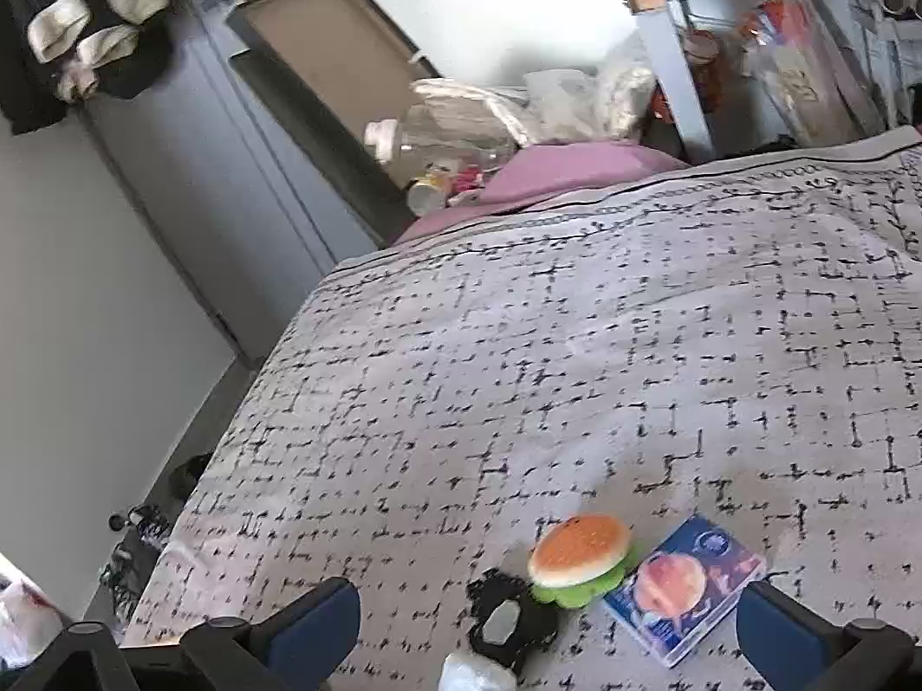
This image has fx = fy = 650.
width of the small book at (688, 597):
2.7 in.
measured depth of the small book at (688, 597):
11.8 in.
